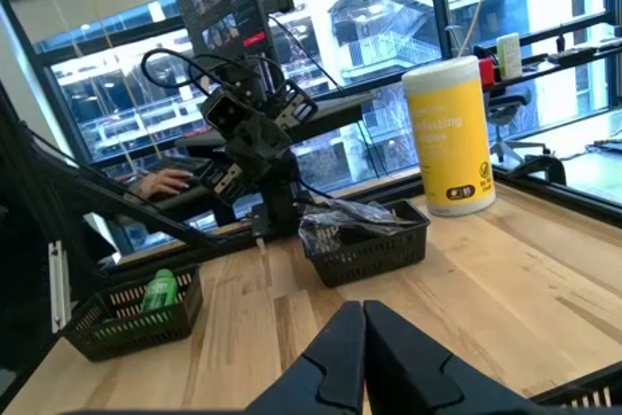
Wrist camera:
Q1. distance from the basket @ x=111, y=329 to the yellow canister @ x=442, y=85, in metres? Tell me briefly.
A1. The vector from the basket @ x=111, y=329 to the yellow canister @ x=442, y=85 has a length of 0.518 m.

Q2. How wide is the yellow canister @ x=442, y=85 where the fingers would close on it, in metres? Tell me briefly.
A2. The yellow canister @ x=442, y=85 is roughly 0.098 m across.

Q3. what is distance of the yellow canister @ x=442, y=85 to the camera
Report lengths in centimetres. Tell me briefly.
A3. The yellow canister @ x=442, y=85 sits 57.9 cm from the camera.

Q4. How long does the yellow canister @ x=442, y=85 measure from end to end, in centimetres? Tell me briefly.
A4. Judging from the image, the yellow canister @ x=442, y=85 is about 21.4 cm long.

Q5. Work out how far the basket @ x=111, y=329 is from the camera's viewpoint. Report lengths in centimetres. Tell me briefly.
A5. The camera is separated from the basket @ x=111, y=329 by 50.5 cm.

